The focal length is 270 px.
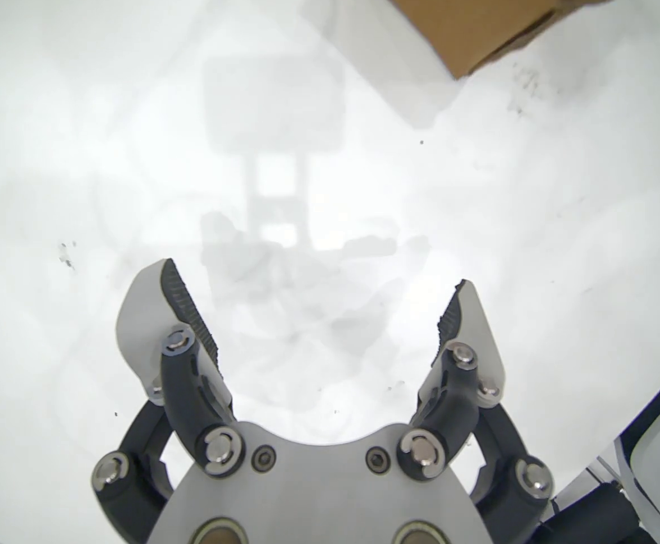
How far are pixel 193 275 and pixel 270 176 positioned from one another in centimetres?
7.2

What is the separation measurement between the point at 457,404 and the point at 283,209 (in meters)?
0.117

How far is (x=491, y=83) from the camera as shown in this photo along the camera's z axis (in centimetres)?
13.4

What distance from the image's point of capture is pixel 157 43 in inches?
4.55

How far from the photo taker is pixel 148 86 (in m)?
0.121

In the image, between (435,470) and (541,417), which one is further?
(541,417)

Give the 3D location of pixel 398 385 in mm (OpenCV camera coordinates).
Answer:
(47, 79, 187)

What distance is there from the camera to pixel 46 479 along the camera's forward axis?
19.5cm

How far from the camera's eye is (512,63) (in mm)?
131

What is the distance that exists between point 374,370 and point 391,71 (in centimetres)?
17.3

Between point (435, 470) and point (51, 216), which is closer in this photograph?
point (435, 470)

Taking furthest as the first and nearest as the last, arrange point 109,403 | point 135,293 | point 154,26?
point 109,403 → point 154,26 → point 135,293

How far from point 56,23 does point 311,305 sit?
0.193m

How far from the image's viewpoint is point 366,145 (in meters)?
0.138

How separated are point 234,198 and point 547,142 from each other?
0.174m

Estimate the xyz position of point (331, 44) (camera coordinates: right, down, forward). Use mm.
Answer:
(1, -108, 123)

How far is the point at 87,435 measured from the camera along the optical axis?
0.182 metres

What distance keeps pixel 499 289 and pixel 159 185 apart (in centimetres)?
20.7

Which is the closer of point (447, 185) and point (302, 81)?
point (302, 81)

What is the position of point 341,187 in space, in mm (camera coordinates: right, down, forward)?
(6, -45, 144)

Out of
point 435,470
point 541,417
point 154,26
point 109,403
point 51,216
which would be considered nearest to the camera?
point 435,470

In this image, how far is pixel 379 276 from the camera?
0.161m

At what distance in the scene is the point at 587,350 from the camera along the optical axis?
19.3cm
